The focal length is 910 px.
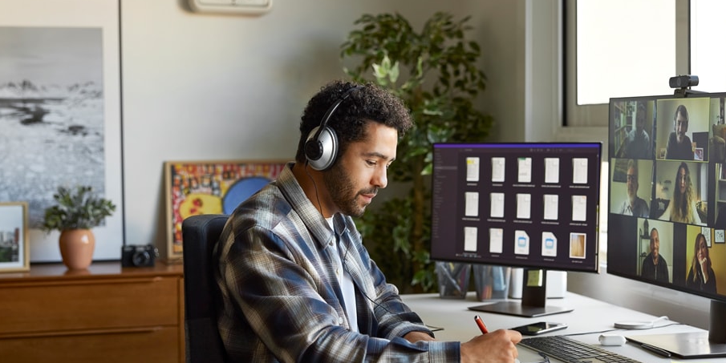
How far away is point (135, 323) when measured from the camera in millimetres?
3457

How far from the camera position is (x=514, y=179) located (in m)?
2.55

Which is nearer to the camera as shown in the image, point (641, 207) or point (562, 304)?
point (641, 207)

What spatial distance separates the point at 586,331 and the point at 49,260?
7.74 ft

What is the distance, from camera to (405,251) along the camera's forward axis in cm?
362

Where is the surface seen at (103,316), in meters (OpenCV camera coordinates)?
(-0.98, 0.51, 3.43)

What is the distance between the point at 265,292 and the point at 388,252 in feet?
7.11

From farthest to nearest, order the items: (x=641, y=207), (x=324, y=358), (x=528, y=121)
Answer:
1. (x=528, y=121)
2. (x=641, y=207)
3. (x=324, y=358)

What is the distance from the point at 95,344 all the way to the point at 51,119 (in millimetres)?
951

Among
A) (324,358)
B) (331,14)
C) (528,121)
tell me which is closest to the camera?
(324,358)

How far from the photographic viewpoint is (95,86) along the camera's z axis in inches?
148

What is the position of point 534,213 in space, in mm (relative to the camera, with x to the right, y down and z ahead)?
(473, 88, 2501)

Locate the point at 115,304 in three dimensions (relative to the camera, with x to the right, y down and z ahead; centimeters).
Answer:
(-93, 47, 344)

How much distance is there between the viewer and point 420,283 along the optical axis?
3626mm

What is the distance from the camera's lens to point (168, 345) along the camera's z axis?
3.49m

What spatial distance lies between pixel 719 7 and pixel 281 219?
1535mm

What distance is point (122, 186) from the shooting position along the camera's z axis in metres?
3.80

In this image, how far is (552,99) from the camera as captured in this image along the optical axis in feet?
11.0

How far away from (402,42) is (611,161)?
1.50 m

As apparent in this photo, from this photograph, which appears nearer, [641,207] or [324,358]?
[324,358]

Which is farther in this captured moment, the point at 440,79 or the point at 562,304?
the point at 440,79

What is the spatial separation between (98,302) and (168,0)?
1.30 meters

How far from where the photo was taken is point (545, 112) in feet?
11.1
